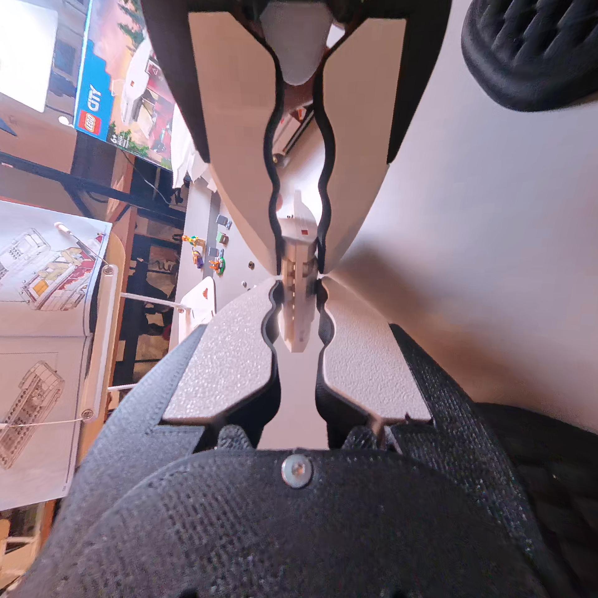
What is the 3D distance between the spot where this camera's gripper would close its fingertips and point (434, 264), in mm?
117

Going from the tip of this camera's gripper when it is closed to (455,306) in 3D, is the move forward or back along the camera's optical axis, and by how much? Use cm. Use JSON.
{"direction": "forward", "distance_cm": 3.5}

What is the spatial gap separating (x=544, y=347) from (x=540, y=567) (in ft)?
0.48

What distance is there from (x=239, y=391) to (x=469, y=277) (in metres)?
0.18

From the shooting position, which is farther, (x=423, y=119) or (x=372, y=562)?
(x=423, y=119)

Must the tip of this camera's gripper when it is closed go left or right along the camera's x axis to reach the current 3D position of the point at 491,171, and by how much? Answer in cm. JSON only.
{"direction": "right", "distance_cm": 13.4}

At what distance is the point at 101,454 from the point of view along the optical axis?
5.6 centimetres

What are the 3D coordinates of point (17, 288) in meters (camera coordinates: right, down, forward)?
(-0.342, -0.012, 0.305)

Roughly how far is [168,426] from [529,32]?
0.894ft

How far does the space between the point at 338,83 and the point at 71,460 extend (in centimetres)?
45.8

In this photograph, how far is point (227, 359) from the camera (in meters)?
0.08

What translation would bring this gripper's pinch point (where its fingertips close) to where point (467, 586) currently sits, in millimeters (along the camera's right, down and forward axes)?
(25, 52, -107)

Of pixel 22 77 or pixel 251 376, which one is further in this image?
pixel 22 77

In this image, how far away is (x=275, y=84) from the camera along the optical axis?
85mm

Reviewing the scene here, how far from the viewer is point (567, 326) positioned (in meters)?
0.14

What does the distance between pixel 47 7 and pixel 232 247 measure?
0.56 m

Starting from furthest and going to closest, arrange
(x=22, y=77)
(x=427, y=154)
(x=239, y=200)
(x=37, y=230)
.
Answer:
1. (x=22, y=77)
2. (x=37, y=230)
3. (x=427, y=154)
4. (x=239, y=200)

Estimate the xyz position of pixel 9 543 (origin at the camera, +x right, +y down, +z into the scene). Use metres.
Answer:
(-1.543, 1.304, 1.335)

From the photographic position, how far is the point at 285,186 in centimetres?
34.3

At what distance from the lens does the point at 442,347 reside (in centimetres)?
18.2

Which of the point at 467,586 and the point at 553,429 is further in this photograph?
the point at 553,429

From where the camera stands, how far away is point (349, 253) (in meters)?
0.25

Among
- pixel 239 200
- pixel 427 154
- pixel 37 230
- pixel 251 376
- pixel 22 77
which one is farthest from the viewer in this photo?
pixel 22 77

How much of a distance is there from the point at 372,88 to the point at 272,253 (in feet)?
0.23

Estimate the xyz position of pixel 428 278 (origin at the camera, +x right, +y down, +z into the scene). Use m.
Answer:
(0.101, -0.016, 0.196)

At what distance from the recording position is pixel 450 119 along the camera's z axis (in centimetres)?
19.8

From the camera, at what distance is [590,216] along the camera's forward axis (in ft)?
0.45
